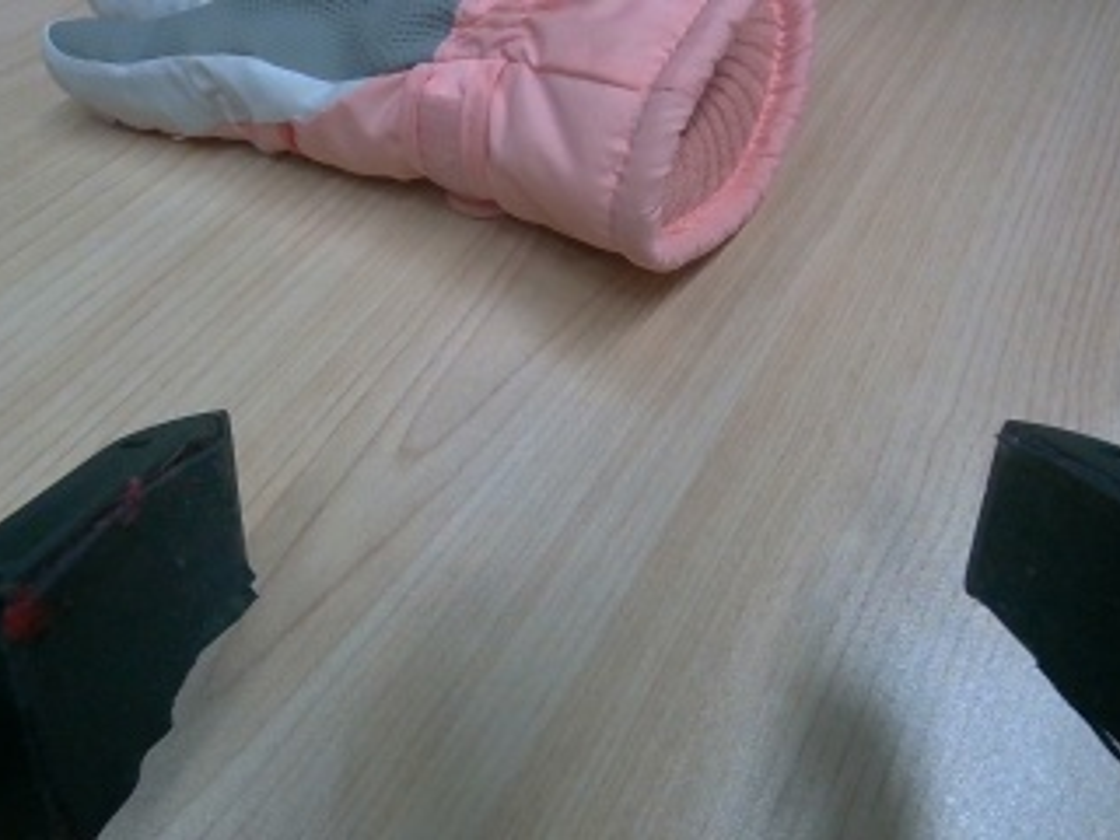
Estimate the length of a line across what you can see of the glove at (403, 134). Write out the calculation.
Actual size: about 15.5 cm
Opposite edges: (173, 134), (785, 134)
Size in the image = 785 - 173 = 612 px
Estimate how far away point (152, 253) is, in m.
0.18
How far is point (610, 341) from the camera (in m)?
0.15
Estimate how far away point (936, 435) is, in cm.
13.4
